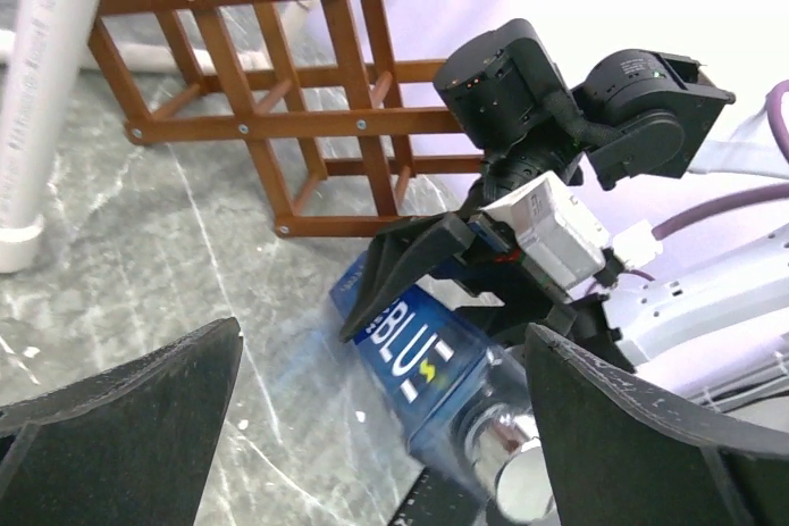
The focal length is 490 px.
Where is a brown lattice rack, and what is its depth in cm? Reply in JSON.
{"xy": [377, 116], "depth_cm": 41.0}
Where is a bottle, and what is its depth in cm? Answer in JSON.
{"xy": [451, 381], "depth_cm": 20.9}
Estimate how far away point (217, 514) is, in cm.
31.7
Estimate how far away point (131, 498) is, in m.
0.090
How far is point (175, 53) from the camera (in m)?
0.476
